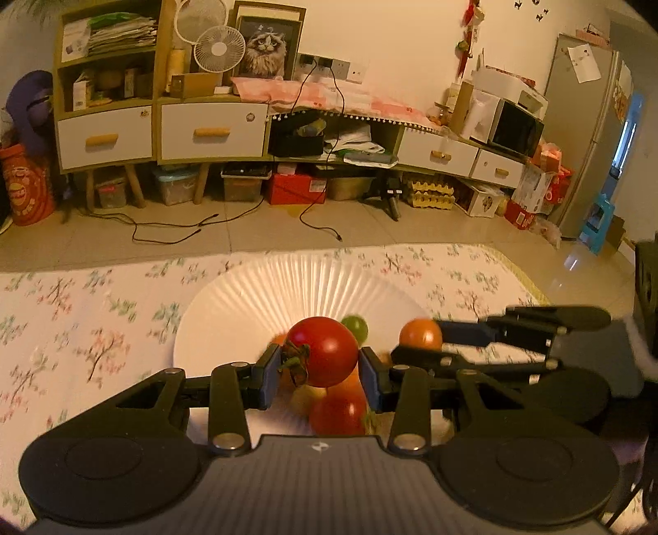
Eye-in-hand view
is the camera less than 10cm away from the spot at pixel 194,319
Yes or no?
No.
Estimate the true distance between the spot at pixel 461,273 and the spot at pixel 470,224. In centimetres, please. Leave out the unit.
121.6
In this photo, does the spot at pixel 461,273 lie less than 19cm from the point the shot was taken from? Yes or no?
No.
How far is the spot at pixel 440,198 to the spot at pixel 458,95 (centimetres)? Leave out the unit.
52.9
